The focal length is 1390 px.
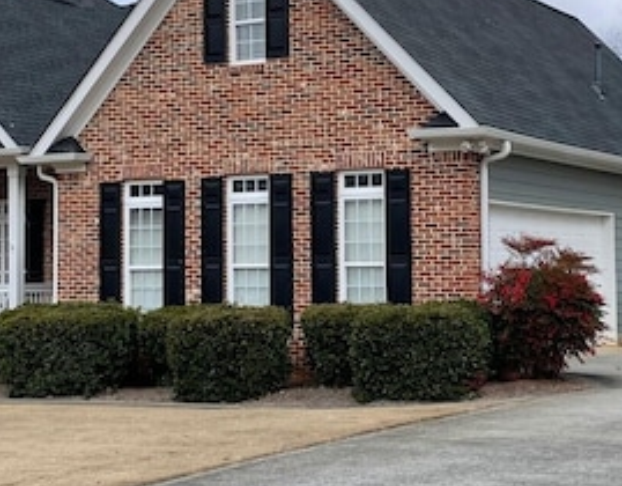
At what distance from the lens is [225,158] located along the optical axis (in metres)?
20.3

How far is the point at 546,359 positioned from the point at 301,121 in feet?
16.4

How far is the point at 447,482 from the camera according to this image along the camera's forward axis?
404 inches

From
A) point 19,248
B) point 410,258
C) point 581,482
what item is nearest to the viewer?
point 581,482

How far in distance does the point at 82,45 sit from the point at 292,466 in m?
18.4

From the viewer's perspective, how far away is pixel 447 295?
60.5 feet

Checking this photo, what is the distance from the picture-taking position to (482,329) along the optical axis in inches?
650

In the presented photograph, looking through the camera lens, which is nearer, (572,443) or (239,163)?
(572,443)

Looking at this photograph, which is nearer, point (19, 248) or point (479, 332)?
point (479, 332)

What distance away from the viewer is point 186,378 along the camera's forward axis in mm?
17938

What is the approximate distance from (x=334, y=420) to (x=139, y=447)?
7.84 ft

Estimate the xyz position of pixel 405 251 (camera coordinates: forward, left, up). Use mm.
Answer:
(18734, -1285, -109)

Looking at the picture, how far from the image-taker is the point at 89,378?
18.9 metres

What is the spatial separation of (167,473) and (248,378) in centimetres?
669

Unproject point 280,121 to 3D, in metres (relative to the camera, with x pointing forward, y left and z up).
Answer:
(19.83, 0.43, 1.74)

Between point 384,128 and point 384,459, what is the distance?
26.8 ft

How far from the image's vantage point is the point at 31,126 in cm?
2342

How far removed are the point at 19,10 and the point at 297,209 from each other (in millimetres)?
10774

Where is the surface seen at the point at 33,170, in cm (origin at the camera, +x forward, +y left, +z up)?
(2392, 474, 125)

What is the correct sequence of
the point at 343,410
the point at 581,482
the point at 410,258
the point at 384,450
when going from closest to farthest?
the point at 581,482, the point at 384,450, the point at 343,410, the point at 410,258

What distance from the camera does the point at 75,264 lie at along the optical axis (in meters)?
21.6

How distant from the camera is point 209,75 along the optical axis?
20534 mm

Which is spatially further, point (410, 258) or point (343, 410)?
point (410, 258)
